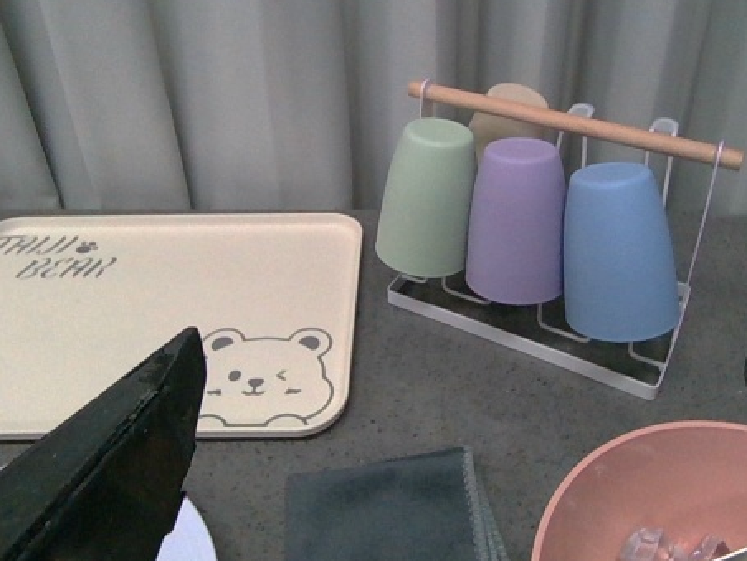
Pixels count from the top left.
1. Find the left/right offset of the grey cloth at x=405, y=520 relative to the tips of the gripper.
0.010 m to the left.
2. Left or right of the gripper: the pink bowl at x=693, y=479?
a) left
b) right
b
3. what is distance of the pink bowl to the camera
a) 0.339 m
b) 0.178 m
a
